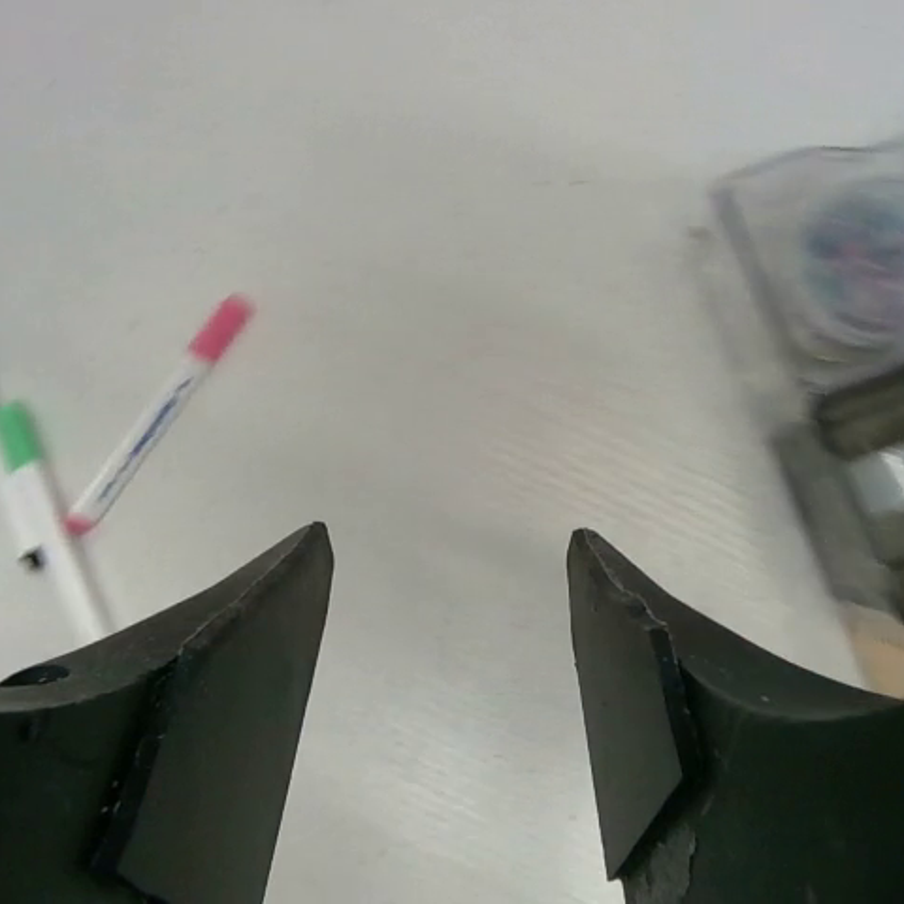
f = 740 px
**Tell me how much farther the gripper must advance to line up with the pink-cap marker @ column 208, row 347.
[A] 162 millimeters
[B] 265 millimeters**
A

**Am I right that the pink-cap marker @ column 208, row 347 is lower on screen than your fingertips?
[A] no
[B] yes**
A

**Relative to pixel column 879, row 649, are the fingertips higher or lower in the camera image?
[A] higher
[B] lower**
A

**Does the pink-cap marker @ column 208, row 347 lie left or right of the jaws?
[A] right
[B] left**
B

